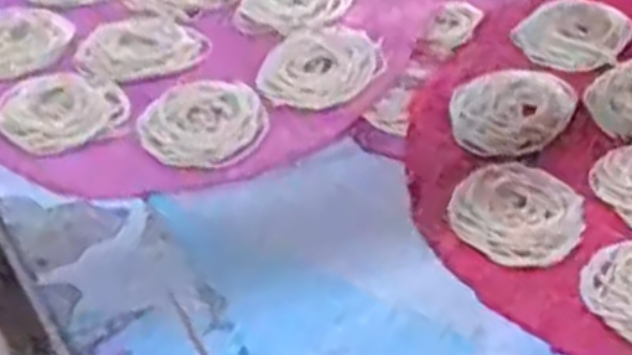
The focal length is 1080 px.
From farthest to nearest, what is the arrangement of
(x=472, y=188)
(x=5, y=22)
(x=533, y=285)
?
(x=5, y=22) > (x=472, y=188) > (x=533, y=285)

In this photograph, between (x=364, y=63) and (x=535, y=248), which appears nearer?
(x=535, y=248)

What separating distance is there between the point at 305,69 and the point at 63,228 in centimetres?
17.9

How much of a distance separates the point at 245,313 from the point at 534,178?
181 mm

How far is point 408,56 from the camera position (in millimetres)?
693

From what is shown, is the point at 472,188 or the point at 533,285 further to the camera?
the point at 472,188

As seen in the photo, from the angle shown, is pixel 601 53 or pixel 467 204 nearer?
pixel 467 204

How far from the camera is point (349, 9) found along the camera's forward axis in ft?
2.413

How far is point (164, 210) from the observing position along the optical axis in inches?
23.96

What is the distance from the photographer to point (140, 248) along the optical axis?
1.909 ft

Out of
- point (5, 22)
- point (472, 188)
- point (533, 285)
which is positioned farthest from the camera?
point (5, 22)

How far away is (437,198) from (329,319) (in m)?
0.104

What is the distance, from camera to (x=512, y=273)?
21.55 inches

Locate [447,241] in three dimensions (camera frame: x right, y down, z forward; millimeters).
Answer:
(70, 34, 568)

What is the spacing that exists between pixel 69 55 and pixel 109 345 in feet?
0.833

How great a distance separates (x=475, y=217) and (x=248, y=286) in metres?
0.127

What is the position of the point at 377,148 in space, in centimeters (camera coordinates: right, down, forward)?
(3.6, -1.7, 63.5)

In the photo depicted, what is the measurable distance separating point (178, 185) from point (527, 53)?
0.233m

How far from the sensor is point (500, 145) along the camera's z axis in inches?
24.48

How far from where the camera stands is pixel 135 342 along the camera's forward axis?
53.1cm

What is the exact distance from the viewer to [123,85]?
686 millimetres

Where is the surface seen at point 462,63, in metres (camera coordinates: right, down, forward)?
(0.093, -0.073, 0.684)

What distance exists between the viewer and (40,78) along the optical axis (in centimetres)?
69.8
